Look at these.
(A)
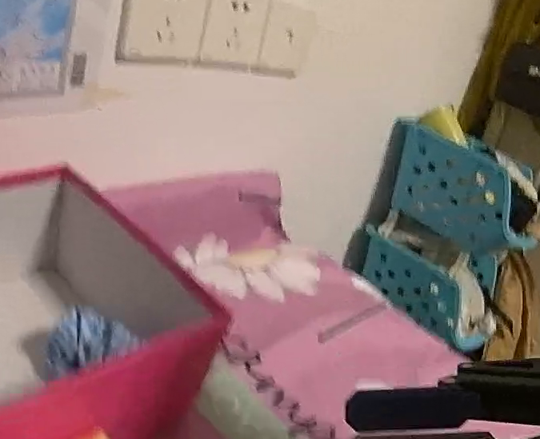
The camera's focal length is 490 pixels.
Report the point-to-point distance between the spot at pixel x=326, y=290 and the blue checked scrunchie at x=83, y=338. 28.7 cm.
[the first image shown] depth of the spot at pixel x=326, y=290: 49.7 cm.
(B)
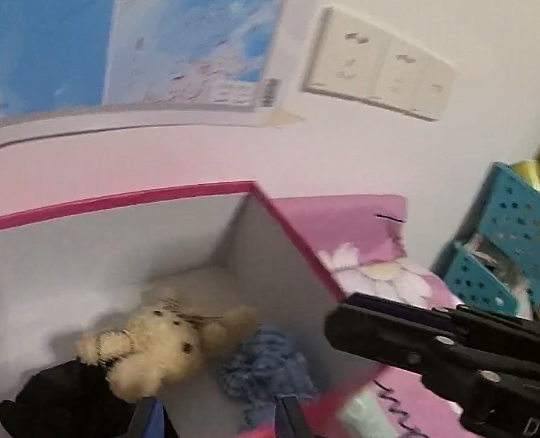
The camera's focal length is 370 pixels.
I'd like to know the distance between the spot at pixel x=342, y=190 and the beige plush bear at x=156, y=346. 32.9 cm.
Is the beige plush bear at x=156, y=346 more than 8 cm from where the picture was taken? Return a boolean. True
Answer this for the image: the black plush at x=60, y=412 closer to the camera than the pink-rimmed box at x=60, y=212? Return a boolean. True
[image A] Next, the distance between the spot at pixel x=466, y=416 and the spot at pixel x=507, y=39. 107.9 cm.
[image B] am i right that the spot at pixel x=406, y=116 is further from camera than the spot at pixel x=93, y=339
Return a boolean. True
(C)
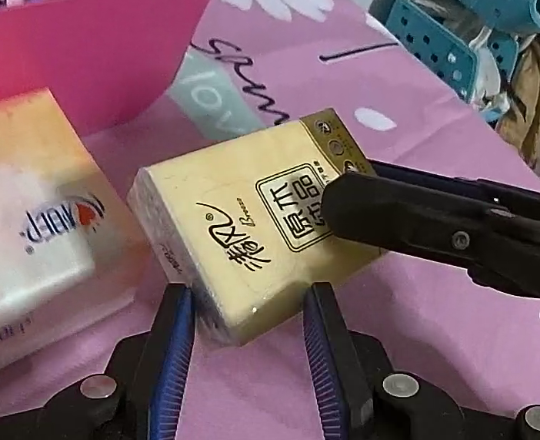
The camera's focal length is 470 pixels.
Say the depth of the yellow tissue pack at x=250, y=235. 12.5 cm.
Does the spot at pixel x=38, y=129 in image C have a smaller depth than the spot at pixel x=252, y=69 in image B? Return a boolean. True
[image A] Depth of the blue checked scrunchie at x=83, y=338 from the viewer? 26.3 cm.
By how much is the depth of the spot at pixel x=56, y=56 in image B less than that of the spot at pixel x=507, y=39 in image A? 80.0 cm.
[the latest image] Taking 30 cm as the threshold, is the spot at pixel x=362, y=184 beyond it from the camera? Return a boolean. False
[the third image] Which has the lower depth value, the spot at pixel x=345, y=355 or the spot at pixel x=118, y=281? The spot at pixel x=345, y=355.
